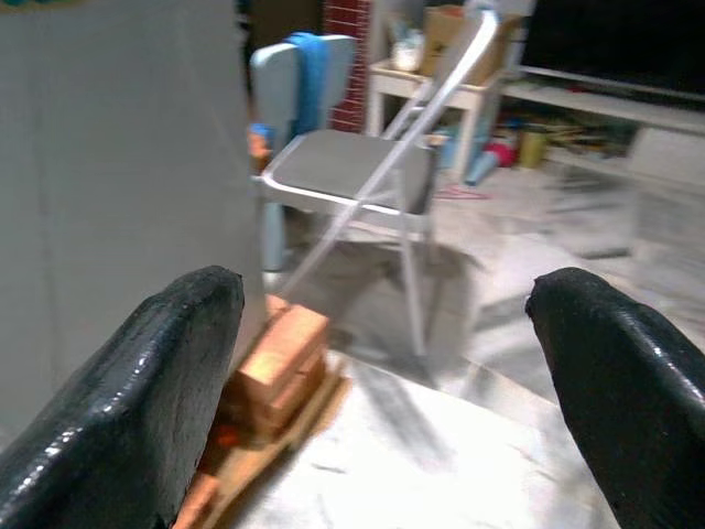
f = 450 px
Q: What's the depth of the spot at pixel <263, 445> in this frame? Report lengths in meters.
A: 0.890 meters
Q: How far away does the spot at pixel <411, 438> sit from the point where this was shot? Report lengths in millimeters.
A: 933 millimeters
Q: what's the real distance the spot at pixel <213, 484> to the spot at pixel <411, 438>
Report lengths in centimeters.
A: 40.0 centimeters
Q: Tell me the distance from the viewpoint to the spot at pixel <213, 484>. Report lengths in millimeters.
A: 771 millimeters
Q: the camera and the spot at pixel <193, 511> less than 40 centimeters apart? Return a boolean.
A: False
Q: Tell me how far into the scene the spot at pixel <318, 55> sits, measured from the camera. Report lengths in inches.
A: 43.0 inches
